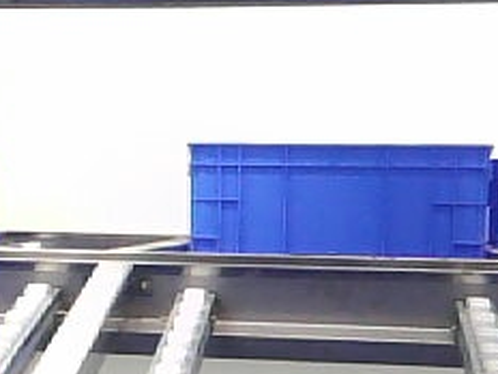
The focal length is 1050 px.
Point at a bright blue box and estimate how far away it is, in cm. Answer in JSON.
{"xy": [346, 200], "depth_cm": 150.7}
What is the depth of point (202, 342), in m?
1.087
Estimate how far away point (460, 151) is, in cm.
147.7
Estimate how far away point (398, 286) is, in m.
1.142
